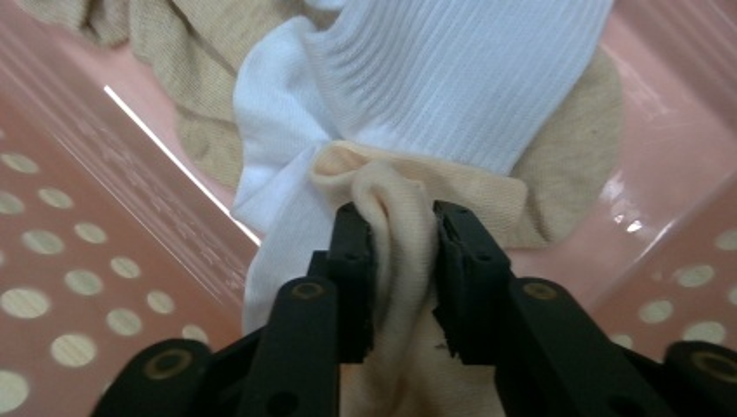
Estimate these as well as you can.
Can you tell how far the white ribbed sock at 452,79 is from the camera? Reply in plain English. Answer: It's about 4.2 in away.
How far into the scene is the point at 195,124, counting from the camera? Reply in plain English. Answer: That's 4.7 in.
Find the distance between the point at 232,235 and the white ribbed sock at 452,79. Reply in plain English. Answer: I'd say 3.5 in.
